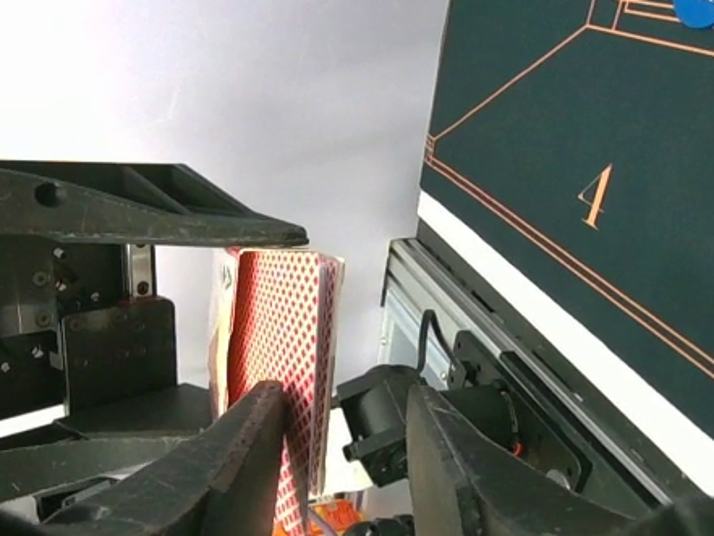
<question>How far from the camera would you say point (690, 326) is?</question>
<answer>36.6 centimeters</answer>
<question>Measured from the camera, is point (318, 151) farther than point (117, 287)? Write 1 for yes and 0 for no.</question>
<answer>1</answer>
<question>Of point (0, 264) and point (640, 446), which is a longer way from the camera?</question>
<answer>point (640, 446)</answer>
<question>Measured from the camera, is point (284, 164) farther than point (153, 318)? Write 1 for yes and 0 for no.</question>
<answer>1</answer>
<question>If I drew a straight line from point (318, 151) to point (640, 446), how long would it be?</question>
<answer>43.4 centimeters</answer>
